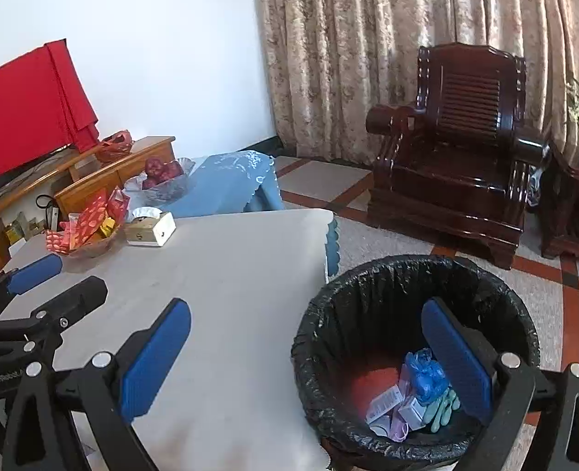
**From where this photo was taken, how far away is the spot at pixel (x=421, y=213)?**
47.3 in.

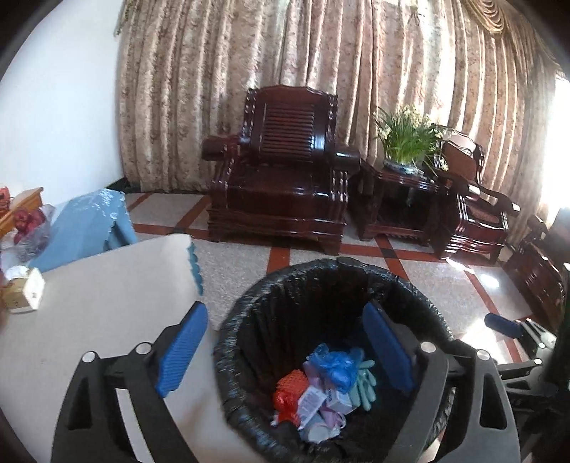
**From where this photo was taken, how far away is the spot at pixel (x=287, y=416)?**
12.2 in.

